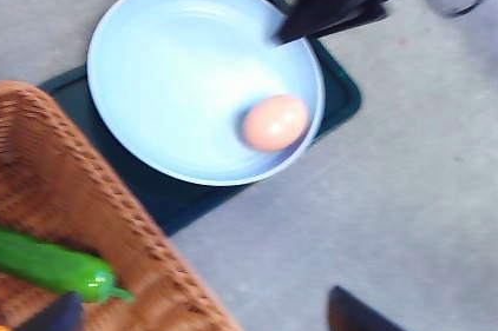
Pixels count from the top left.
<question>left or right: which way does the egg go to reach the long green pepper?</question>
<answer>Left.</answer>
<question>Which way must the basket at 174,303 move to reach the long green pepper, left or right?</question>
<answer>Left.</answer>
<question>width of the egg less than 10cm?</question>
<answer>Yes.</answer>
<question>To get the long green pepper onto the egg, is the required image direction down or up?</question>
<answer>Up.</answer>
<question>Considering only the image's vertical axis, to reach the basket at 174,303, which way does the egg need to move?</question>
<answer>Down.</answer>
